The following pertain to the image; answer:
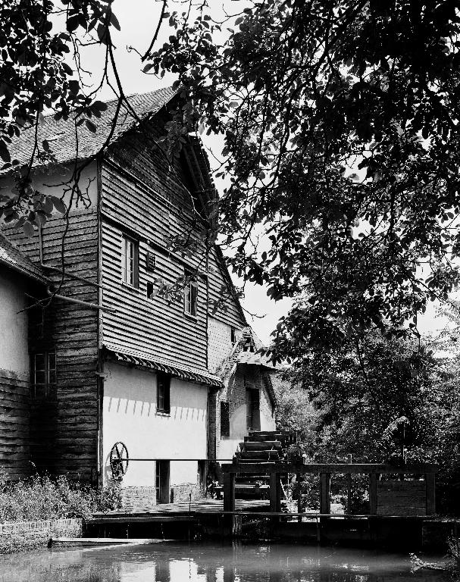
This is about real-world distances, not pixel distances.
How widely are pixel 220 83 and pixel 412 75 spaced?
2.63 meters

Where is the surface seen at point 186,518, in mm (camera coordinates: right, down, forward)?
(-1040, 5484, 18766)

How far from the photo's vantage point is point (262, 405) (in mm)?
31672

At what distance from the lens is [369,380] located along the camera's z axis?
20594 mm

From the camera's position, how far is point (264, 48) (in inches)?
368

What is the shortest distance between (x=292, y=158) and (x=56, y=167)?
3.93m

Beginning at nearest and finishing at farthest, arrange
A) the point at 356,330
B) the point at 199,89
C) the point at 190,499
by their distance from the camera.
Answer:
the point at 199,89
the point at 356,330
the point at 190,499

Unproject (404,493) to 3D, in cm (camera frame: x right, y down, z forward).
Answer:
(393, 457, 1756)

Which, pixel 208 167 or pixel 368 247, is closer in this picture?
pixel 368 247

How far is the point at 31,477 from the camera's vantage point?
18.6 m

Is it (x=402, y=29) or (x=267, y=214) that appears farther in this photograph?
(x=267, y=214)

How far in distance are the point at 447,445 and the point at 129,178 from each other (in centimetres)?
1141

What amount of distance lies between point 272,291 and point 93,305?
1011cm

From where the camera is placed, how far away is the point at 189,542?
742 inches

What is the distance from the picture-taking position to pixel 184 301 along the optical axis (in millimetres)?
25625

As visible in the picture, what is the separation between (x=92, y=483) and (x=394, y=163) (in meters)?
12.9

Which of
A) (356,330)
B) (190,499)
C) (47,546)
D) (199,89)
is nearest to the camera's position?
(199,89)

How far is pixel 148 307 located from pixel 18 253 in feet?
13.6

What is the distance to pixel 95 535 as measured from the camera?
17.8 metres

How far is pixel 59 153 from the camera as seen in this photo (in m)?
20.8

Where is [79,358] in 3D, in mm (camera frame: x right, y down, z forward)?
(-3791, 1714, 19688)

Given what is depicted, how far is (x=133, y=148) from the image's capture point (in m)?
22.7
